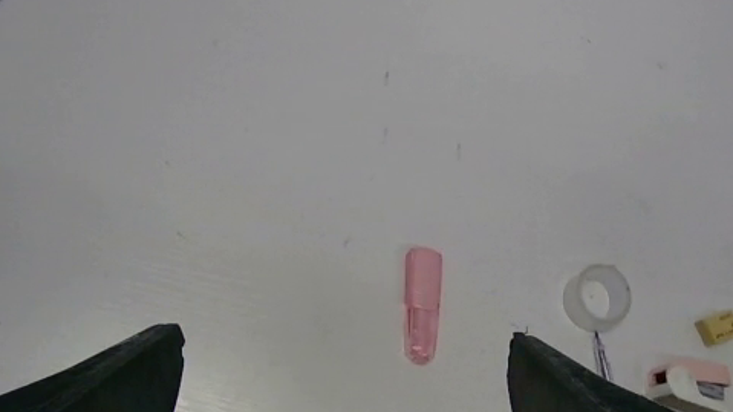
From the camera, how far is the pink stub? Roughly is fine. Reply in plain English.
In camera coordinates, the pink stub has a depth of 0.44 m.

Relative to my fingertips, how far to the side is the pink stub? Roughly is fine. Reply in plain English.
Measured left/right from the fingertips, the pink stub sits 0.05 m to the right.

